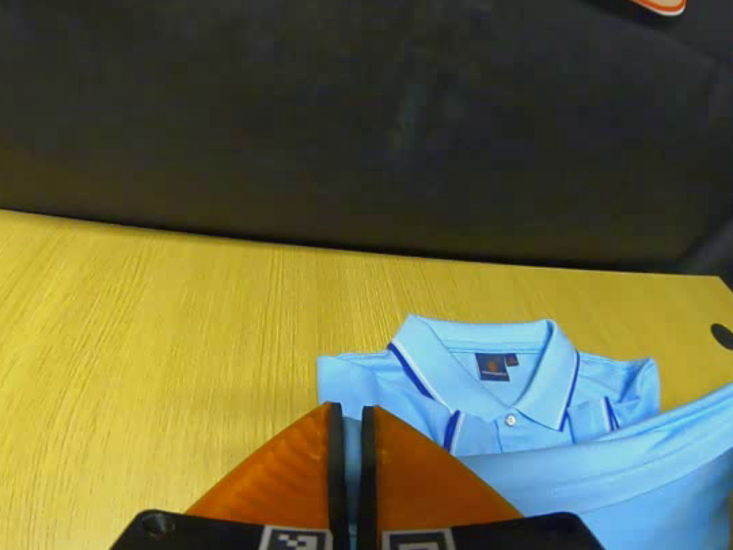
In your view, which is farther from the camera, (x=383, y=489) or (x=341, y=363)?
(x=341, y=363)

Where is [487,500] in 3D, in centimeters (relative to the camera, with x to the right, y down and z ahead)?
(2.9, 6.2, 8.8)

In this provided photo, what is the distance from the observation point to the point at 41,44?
0.640 feet

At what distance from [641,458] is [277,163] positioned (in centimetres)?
36.4

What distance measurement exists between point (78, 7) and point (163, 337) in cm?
26.8

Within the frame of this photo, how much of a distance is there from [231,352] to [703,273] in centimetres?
68.2

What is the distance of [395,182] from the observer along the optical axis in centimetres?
34.3

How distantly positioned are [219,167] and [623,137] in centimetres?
35.6

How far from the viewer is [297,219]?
0.360m

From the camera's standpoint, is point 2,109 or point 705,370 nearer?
point 2,109

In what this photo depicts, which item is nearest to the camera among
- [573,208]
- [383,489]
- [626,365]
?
[383,489]

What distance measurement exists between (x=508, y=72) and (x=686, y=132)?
22.7cm

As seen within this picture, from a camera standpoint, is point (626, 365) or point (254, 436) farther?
point (626, 365)

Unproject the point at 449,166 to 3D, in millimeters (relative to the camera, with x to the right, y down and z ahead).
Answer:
(68, -99, 336)

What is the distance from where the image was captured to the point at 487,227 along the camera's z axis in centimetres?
39.7

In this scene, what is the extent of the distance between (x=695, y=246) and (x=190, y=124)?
2.068 feet

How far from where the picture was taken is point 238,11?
8.46 inches

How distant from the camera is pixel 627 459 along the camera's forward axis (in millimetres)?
232

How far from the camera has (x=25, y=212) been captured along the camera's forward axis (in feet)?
1.091

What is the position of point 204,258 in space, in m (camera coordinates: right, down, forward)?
(-0.138, -0.014, 0.352)

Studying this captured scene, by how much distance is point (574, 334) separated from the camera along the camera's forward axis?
37.3 cm

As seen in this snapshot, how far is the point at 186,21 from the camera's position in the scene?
0.213m

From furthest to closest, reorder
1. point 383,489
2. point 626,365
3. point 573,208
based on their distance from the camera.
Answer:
1. point 573,208
2. point 626,365
3. point 383,489
